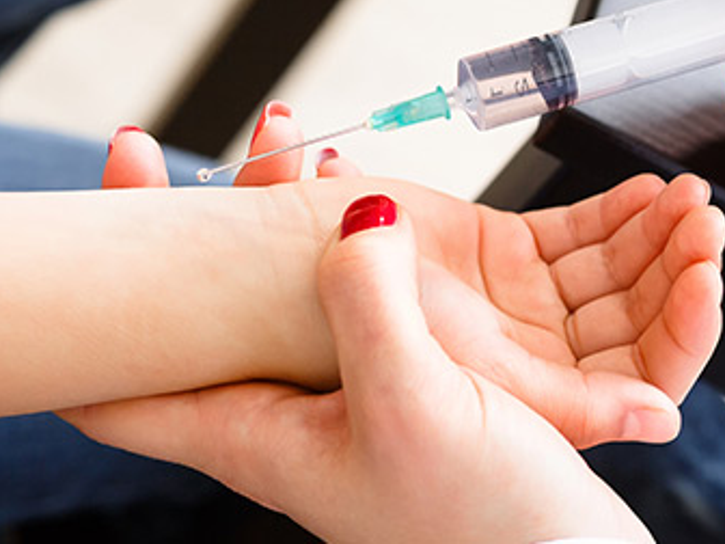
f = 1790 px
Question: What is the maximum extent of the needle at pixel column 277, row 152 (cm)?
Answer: Approximately 3.8 cm

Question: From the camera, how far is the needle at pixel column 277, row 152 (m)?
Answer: Approximately 0.380 m

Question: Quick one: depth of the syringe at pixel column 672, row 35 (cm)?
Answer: Approximately 36.4 cm

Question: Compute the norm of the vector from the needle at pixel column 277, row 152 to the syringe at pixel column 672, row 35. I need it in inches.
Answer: Approximately 3.4 in

